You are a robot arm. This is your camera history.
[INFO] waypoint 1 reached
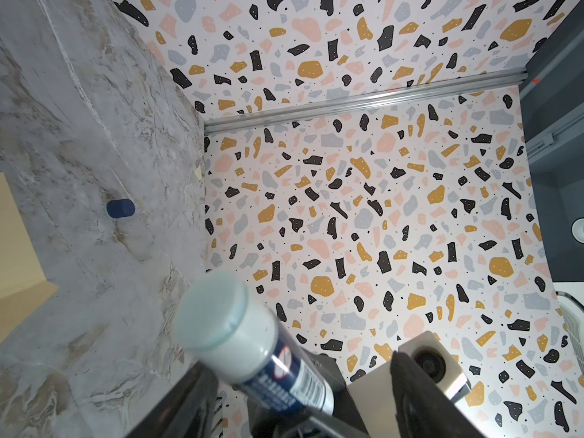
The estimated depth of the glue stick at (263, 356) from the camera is 0.074 m.
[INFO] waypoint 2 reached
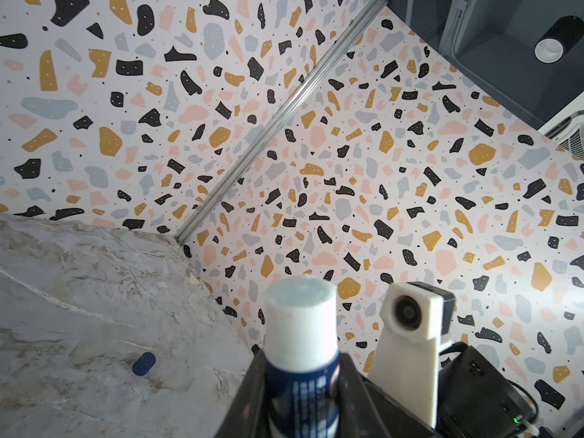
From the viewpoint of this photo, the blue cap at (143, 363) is 0.410 m away.
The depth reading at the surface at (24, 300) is 0.378 m.
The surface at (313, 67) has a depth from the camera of 0.760 m.
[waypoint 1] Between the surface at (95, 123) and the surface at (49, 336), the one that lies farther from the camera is the surface at (95, 123).
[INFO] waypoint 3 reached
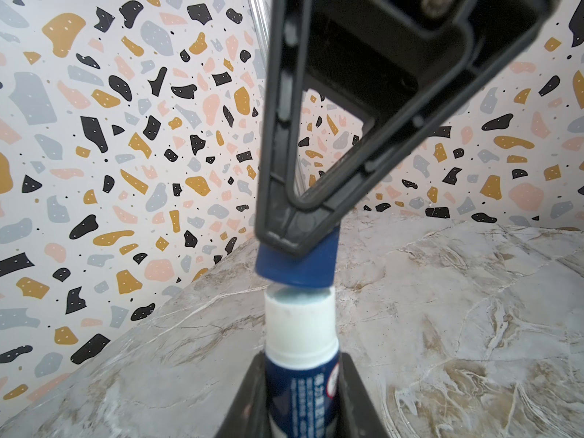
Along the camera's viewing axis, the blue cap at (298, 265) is 0.072 m out.
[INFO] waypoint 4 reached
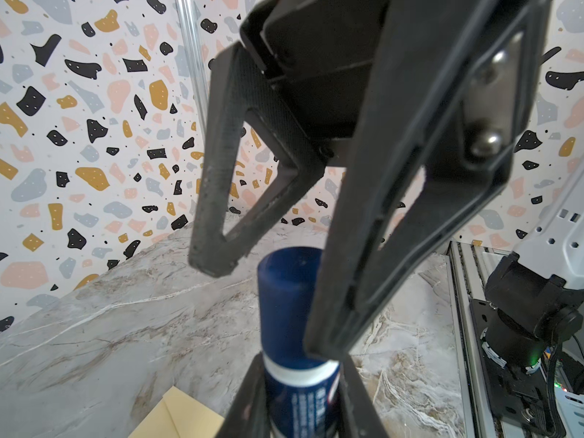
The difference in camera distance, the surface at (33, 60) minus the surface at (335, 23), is 0.385 m.
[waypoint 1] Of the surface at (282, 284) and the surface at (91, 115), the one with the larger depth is the surface at (282, 284).
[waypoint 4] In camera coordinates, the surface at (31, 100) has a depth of 0.462 m.
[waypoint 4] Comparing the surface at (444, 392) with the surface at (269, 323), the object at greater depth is the surface at (444, 392).
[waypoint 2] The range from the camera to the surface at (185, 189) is 0.745 m.
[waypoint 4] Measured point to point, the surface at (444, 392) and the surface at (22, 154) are 0.757 m apart.
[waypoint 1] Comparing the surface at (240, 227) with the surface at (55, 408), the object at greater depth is the surface at (240, 227).
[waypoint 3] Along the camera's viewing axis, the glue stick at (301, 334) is 0.069 m out.
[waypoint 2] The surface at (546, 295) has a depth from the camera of 0.540 m.
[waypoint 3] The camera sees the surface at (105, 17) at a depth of 0.477 m.
